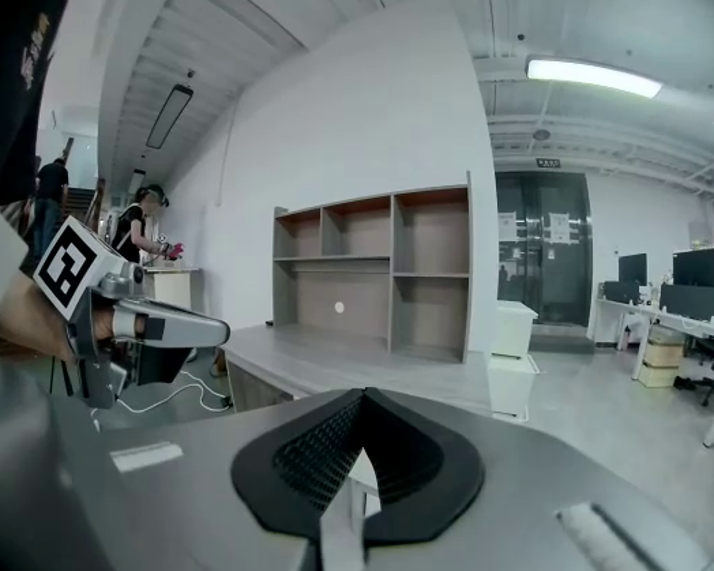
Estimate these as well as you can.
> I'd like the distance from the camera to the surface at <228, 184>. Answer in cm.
about 150 cm
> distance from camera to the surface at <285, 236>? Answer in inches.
about 41 in
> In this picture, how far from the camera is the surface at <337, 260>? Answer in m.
about 0.93 m
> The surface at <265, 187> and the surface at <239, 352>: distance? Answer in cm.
about 105 cm
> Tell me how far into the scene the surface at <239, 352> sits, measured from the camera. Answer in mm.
about 649 mm
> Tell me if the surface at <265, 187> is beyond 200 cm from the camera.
nope
